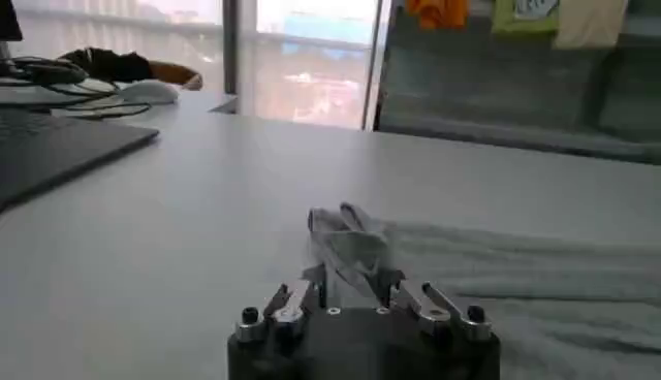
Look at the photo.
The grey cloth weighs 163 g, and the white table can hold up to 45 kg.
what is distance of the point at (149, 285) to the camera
202mm

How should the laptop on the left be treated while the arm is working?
Keep the arm clear of it

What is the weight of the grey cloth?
The grey cloth weighs 163 g.

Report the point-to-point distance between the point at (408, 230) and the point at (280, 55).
1606mm

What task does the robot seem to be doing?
It seems to be gripping a grey cloth on the table, perhaps to fold or move it.

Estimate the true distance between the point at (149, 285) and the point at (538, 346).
222mm

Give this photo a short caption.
Robot gripper at a white table

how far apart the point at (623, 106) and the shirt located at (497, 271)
1599mm

